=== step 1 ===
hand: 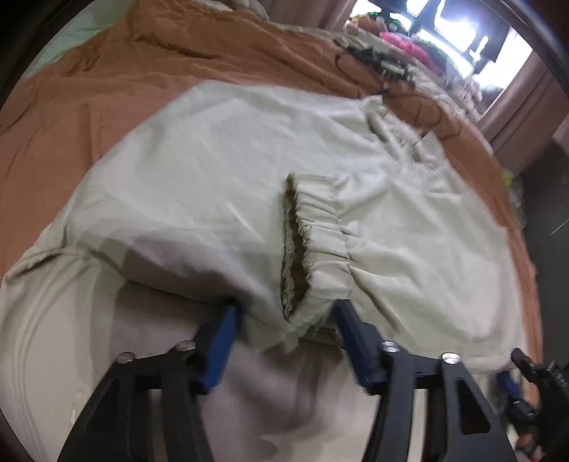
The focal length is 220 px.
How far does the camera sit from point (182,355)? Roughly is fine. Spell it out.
Sixty-seven millimetres
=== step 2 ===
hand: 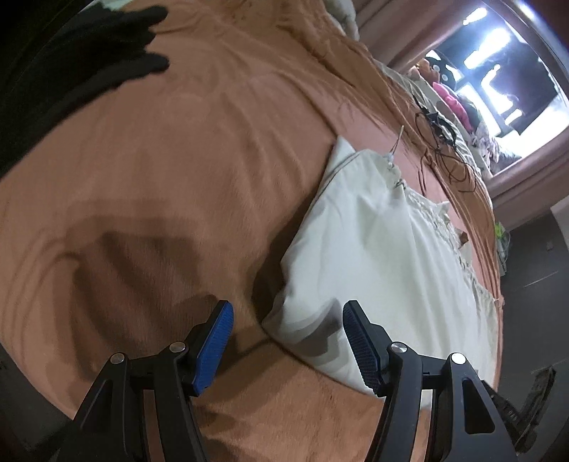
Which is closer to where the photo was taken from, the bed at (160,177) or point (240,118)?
The bed at (160,177)
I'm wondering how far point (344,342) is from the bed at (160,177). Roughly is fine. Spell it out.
One hundred eighty-five millimetres
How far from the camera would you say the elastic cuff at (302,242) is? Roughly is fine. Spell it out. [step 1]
One hundred thirty-three millimetres
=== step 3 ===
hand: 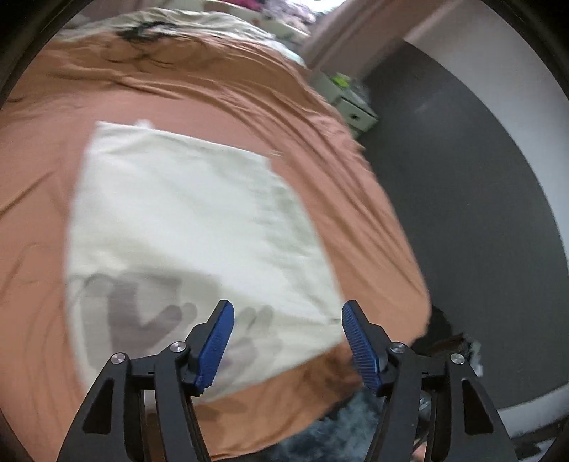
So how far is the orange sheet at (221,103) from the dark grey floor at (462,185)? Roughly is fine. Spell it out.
One thousand three hundred twenty-five millimetres
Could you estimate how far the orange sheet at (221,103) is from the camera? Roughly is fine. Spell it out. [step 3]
Four hundred twenty-one millimetres
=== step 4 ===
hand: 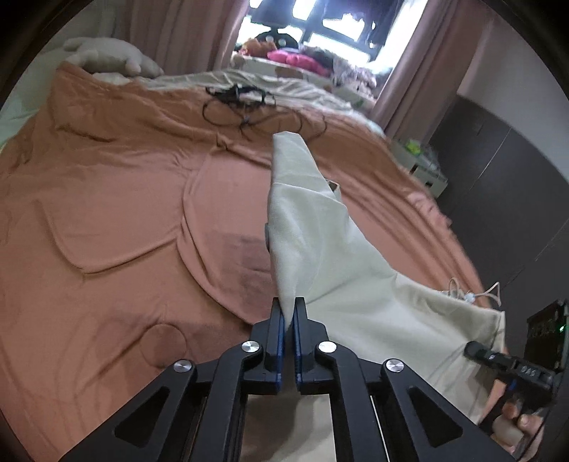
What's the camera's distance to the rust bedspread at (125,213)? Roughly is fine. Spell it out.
Two hundred ninety-four millimetres
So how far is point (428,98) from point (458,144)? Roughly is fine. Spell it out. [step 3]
Four hundred fifteen millimetres
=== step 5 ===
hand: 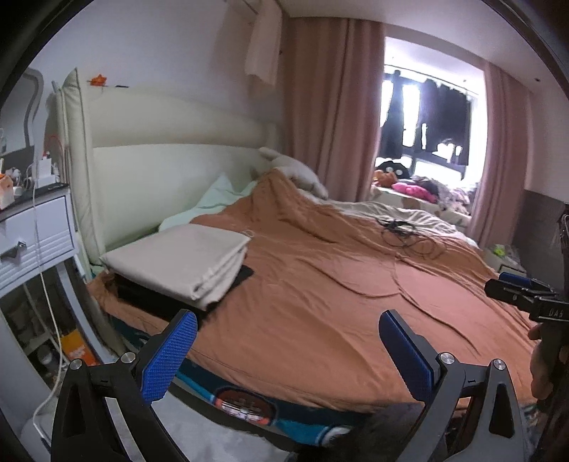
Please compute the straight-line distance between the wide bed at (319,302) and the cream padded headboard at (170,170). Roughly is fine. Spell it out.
Eight hundred fifty millimetres
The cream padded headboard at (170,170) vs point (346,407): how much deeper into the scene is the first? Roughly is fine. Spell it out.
Five hundred forty-two millimetres
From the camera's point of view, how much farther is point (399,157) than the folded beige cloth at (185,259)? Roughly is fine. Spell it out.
One thousand four hundred eighty-two millimetres
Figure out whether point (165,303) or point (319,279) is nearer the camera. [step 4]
Point (319,279)
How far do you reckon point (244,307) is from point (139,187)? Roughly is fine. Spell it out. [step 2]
One hundred eighteen millimetres
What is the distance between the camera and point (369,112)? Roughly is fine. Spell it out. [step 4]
One thousand three hundred forty-eight millimetres
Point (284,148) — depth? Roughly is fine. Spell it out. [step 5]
One thousand nine hundred one millimetres
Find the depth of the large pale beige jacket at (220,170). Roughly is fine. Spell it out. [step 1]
One hundred sixty-three millimetres
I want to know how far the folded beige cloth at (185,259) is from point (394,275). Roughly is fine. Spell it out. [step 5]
Seven hundred thirty-one millimetres
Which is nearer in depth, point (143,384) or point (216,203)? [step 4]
Point (143,384)
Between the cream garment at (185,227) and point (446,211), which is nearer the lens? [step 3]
The cream garment at (185,227)
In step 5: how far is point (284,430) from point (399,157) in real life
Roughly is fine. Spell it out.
Two thousand four hundred twenty-seven millimetres
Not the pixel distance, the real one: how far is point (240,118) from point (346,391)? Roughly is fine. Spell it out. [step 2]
Two hundred ninety-five millimetres
